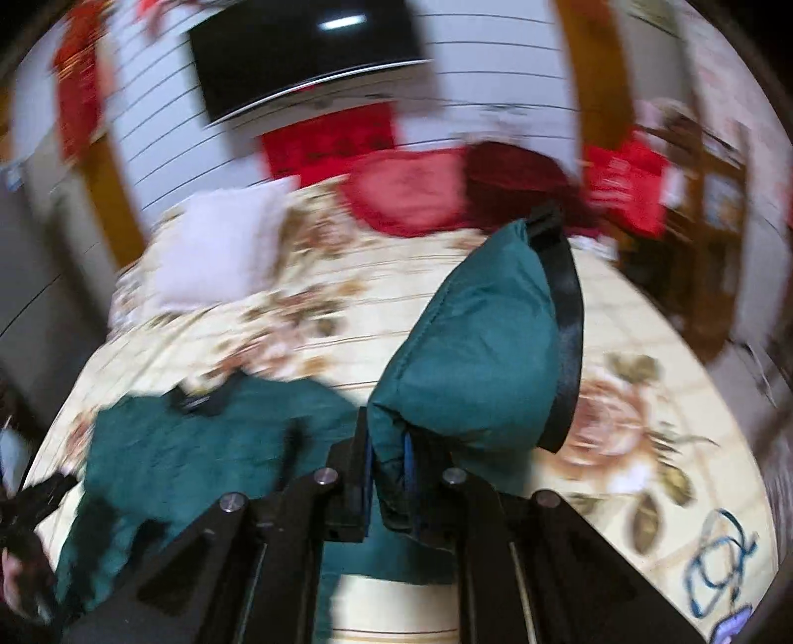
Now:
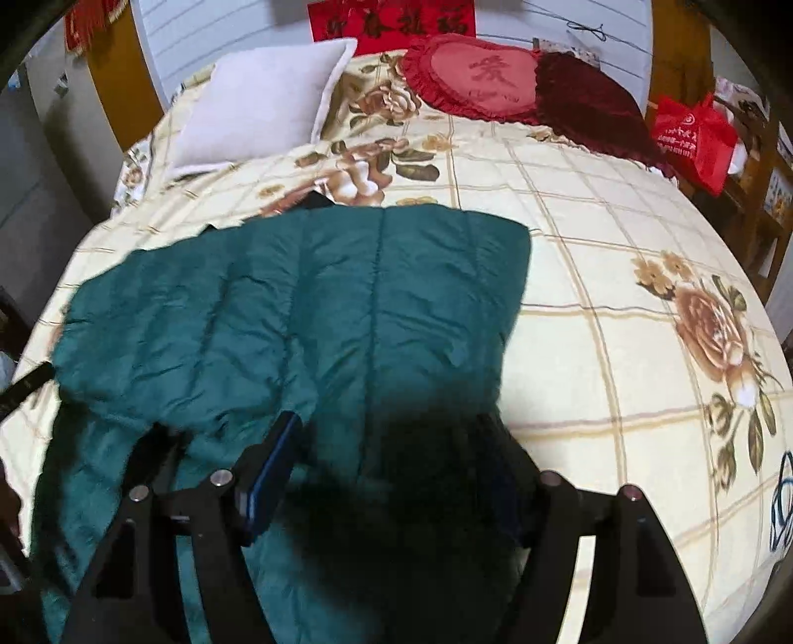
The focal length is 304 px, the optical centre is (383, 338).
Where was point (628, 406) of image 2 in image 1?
hidden
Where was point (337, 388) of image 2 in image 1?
hidden
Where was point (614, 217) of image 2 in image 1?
hidden
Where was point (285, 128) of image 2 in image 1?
[238, 277]
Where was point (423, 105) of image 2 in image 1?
[360, 231]
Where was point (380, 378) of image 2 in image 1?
hidden
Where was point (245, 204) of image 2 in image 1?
[206, 357]
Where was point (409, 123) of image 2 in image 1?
[346, 254]
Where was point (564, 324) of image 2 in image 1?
hidden
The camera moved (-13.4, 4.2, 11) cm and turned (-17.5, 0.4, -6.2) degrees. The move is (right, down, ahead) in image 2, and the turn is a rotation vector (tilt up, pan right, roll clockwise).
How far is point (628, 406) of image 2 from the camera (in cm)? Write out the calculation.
Same point in image 1: hidden, so can't triangulate
Depth ~ 15.4 cm
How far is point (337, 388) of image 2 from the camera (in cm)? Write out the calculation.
Same point in image 1: hidden, so can't triangulate
Depth ~ 13.1 cm
